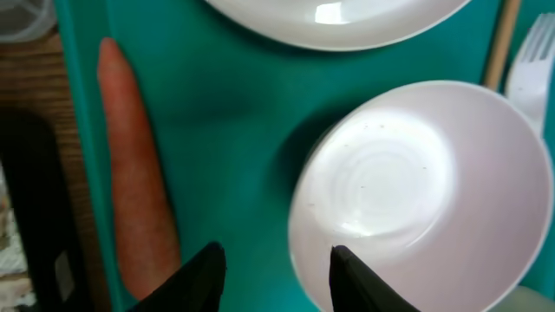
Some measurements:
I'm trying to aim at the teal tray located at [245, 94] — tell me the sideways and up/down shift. 0.016 m to the left; 0.037 m up
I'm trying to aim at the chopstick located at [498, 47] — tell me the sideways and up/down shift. 0.120 m to the right; 0.059 m up
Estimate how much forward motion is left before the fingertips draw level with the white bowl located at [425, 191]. Approx. 0.070 m
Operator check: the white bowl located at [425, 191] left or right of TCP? Right
